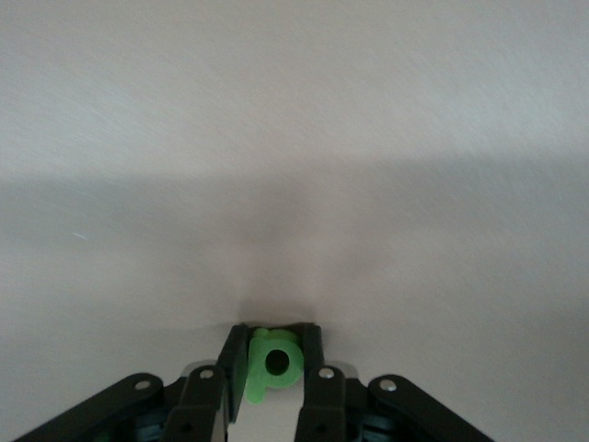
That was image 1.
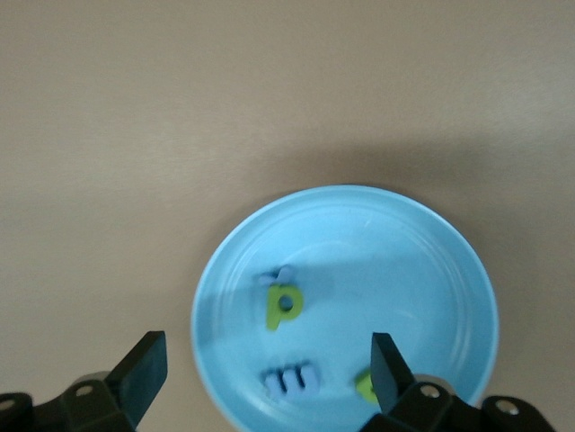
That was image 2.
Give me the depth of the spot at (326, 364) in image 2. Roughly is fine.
26 cm

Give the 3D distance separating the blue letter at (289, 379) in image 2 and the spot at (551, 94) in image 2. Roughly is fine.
26 cm

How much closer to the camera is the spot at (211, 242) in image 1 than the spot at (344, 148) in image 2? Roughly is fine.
8 cm

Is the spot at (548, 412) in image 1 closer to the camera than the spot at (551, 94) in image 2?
yes

